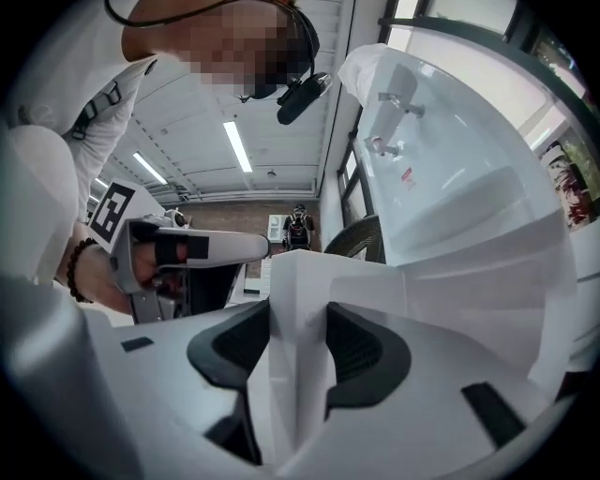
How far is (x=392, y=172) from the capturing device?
0.927 feet

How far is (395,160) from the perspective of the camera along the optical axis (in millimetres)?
268

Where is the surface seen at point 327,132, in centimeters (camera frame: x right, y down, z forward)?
(46.2, -170.9, 204.4)

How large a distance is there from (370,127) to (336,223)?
219.6 cm

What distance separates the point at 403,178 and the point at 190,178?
4673mm

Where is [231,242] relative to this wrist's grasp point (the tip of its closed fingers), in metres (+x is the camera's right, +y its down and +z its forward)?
(-0.050, -0.047, 0.003)

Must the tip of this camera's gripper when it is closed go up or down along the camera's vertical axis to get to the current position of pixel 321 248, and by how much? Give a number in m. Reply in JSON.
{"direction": "down", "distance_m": 0.291}

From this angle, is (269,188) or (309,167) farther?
(269,188)

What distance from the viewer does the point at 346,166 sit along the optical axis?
2.569 metres

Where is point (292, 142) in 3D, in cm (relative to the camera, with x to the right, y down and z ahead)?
(-15.5, -178.8, 243.8)

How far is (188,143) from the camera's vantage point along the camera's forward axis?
222.2 cm

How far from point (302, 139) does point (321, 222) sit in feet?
6.407

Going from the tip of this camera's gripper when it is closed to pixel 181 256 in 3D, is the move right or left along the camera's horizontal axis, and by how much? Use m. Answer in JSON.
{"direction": "left", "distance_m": 0.084}

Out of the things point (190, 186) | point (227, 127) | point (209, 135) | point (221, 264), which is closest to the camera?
point (221, 264)

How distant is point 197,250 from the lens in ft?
0.311

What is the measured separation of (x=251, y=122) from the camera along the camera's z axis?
199.7cm

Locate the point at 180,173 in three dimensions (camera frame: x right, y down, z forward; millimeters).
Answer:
(-3249, -1652, 2983)

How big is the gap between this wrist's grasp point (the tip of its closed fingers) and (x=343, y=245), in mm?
410

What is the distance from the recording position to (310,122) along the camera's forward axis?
2.035m

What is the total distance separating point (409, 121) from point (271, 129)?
8.815ft

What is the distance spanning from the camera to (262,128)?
214.1cm

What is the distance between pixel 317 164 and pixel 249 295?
338.0 centimetres

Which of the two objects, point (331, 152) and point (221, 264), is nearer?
point (221, 264)

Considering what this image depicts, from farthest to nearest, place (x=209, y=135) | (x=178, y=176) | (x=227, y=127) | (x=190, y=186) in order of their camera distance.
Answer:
(x=190, y=186) > (x=178, y=176) > (x=209, y=135) > (x=227, y=127)

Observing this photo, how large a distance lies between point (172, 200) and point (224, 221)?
230.9 cm

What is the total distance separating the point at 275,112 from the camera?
1846 millimetres

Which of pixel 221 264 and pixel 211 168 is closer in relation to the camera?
pixel 221 264
